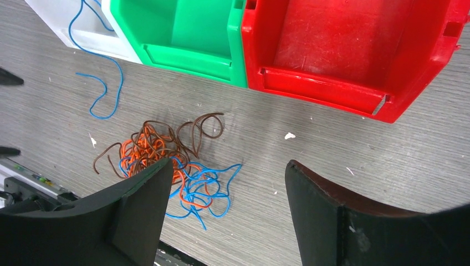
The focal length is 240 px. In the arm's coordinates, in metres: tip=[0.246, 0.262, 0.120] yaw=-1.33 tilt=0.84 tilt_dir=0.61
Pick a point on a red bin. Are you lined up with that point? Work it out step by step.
Red bin: pixel (348, 55)
Spot straight below the gripper: (268, 142)
Gap right in the picture: about 0.071 m
Gap up in the picture: about 0.081 m
Picture right, in the arm's axes = (cos(yaw), sin(yaw)) = (cos(-1.33), sin(-1.33)) = (0.238, -0.971)
Picture up, in the arm's axes = (-sin(yaw), cos(yaw)) = (0.971, 0.238)
Move = gap right * picture right + gap up * picture up = 0.071 * (0.238, -0.971) + 0.081 * (0.971, 0.238) = (0.096, -0.050) m
New position = tip + move = (0.246, 0.262) + (0.096, -0.050) = (0.342, 0.212) m
Distance to move = sqrt(0.096^2 + (-0.050)^2) = 0.108 m
Lined up (within 0.02 m)? 0.108 >= 0.02, so no
